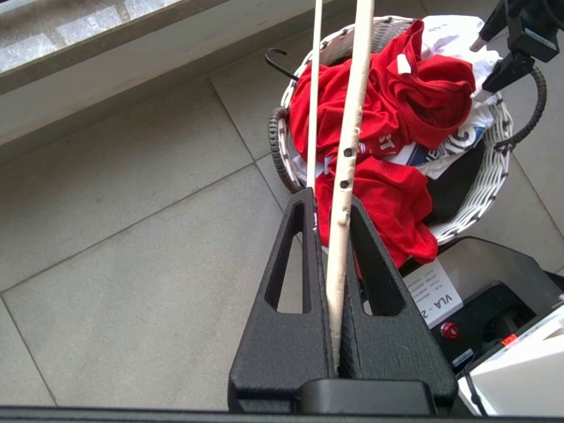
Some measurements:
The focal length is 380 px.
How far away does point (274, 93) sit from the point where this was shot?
92.3 centimeters
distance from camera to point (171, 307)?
83.4 centimeters
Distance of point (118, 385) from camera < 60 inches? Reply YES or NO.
YES
